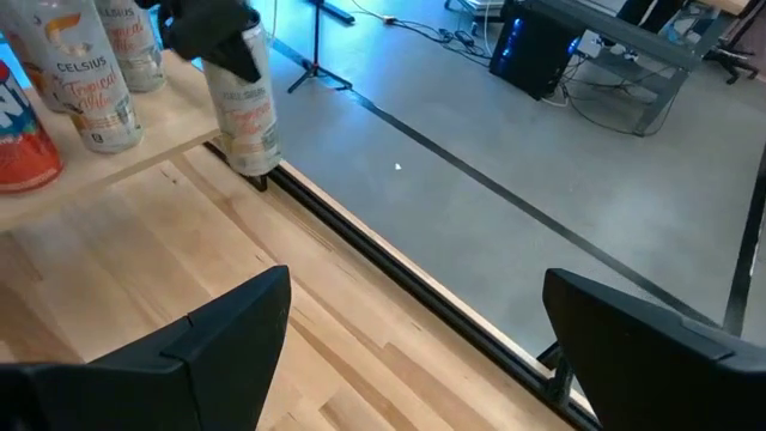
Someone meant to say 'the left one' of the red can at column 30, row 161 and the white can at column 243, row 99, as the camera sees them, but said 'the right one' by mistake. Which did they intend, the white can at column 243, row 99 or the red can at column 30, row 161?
the red can
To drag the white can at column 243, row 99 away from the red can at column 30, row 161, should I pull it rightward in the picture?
yes
